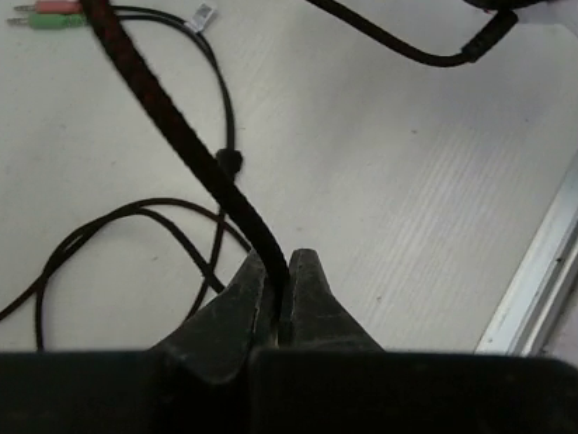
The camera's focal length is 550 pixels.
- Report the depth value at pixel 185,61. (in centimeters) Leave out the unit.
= 35.0
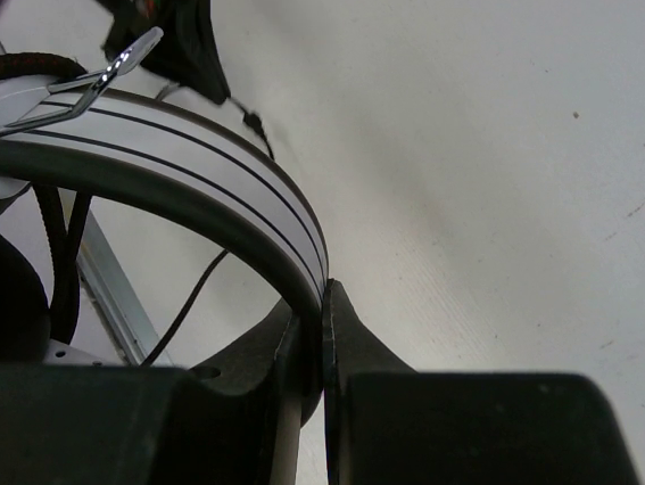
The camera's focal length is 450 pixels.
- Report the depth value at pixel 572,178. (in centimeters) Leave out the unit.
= 43.6
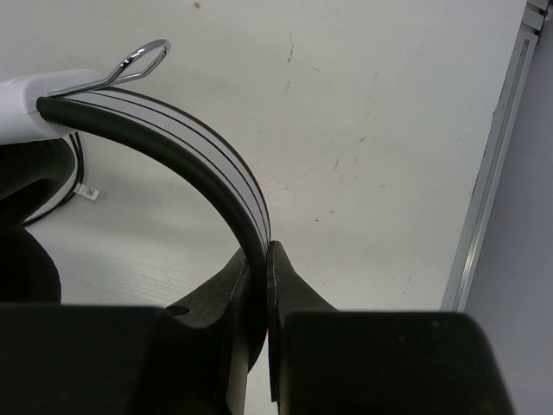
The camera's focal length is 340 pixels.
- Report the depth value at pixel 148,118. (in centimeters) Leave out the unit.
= 10.5
